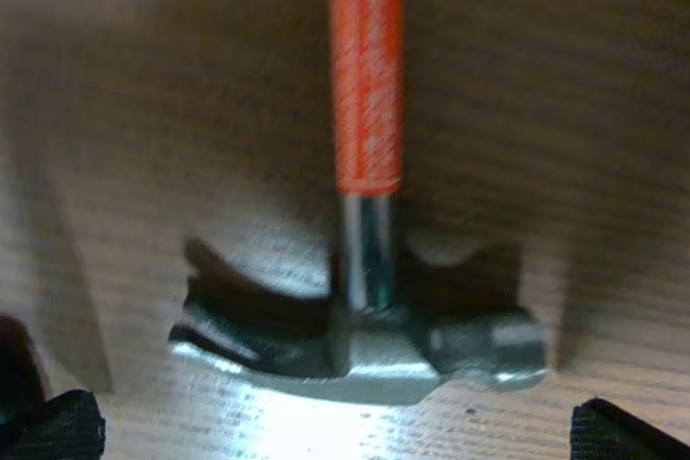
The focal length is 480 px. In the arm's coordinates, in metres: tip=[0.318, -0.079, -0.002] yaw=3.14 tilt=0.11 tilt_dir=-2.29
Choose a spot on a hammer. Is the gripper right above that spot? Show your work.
Hammer: pixel (386, 355)
Where the gripper would land: (331, 389)
Offset right in the image ≈ 0.009 m
Offset up in the image ≈ 0.018 m
Image right, in the arm's axes = (cos(yaw), sin(yaw)) = (cos(3.14), sin(3.14)) = (-1.000, 0.002)
Image up, in the arm's axes = (-sin(yaw), cos(yaw)) = (-0.002, -1.000)
Move = offset right × image right + offset up × image up = 0.009 × (-1.000, 0.002) + 0.018 × (-0.002, -1.000) = (-0.009, -0.018) m
Target = tip + move = (0.318, -0.079) + (-0.009, -0.018) = (0.309, -0.097) m
Length of the move = √((-0.009)² + (-0.018)²) = 0.02012 m
Lined up (within 0.02 m)? 0.02012 ≥ 0.02, so no
